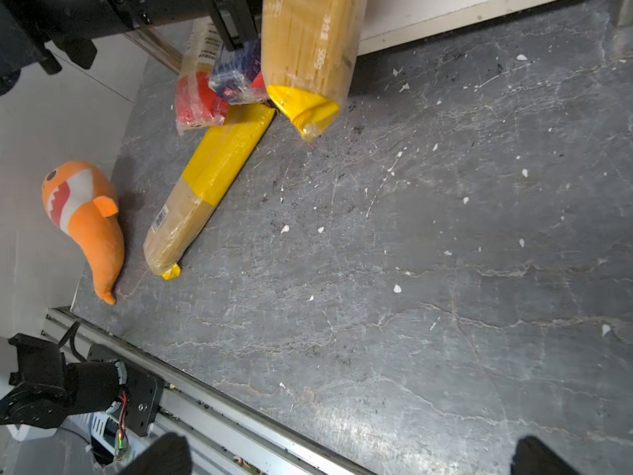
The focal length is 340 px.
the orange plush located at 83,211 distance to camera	22.6 in
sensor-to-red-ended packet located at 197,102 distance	15.8 in
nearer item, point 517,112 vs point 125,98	Point 517,112
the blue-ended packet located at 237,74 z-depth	13.7 in
